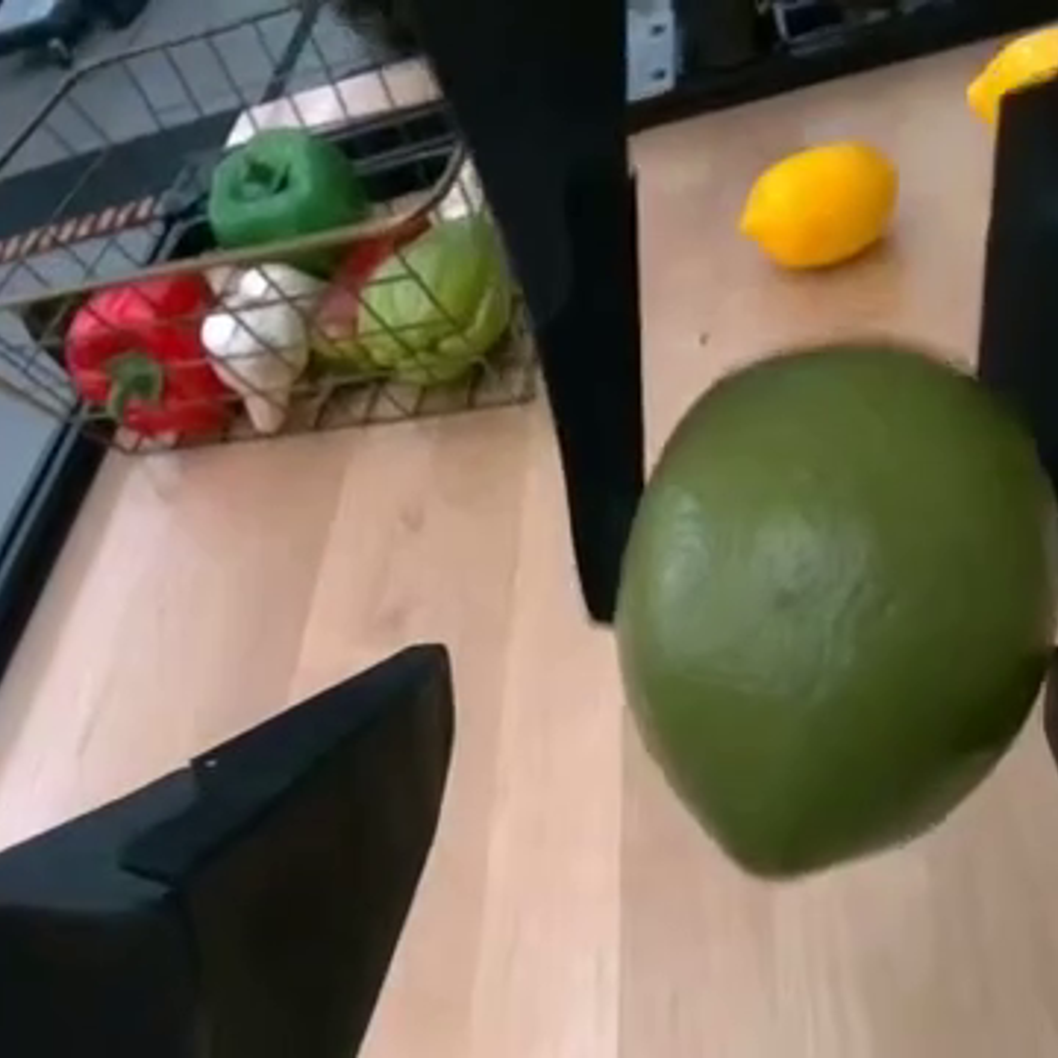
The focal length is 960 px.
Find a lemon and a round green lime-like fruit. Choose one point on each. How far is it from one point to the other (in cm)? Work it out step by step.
Lemon: pixel (818, 207), depth ≈ 41.8 cm
Round green lime-like fruit: pixel (844, 556), depth ≈ 8.3 cm
Gap across the image ≈ 15.6 cm
Depth gap = 41.8 - 8.3 = 33.5 cm
Distance = sqrt(gap across the image^2 + depth gap^2) = sqrt(15.6^2 + 33.5^2) = 37.0 cm
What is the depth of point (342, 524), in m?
0.433
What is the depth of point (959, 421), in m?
0.092
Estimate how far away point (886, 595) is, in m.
0.082
